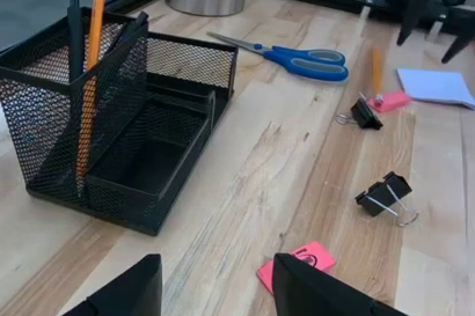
### If the two were slid sideways, each keeping its distance from the camera, until they overlapped in the picture, which of the scissors or the clip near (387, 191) would be on top?
the clip

### Suppose you stand behind the camera facing the same way. Which shoulder, right or left, is the clip closer to?
right

### Suppose the image is cut in two down the middle and only the right piece is saved. Is the clip in the saved piece?
yes

### Would a student be correct in claiming the camera is closer to the scissors than to the pink eraser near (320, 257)?
no

### Scanning the photo bottom row first and moving up, which gets encountered later, the scissors or the pink eraser?
the scissors

### If this photo were printed on thin paper, held up to a light and viewed from the back, on which side would the scissors be: right or left?
left

